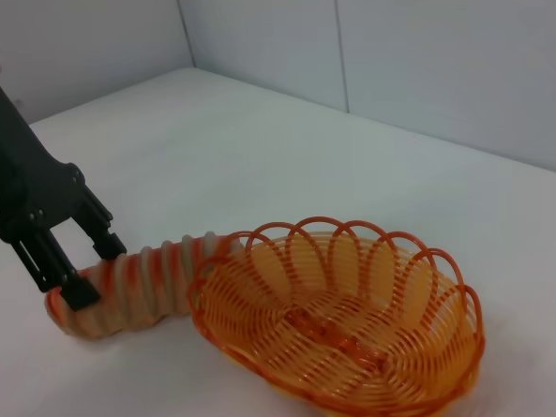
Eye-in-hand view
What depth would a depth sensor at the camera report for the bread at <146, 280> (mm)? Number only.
410
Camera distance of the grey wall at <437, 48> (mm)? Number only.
532
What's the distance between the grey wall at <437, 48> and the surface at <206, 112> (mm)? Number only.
351
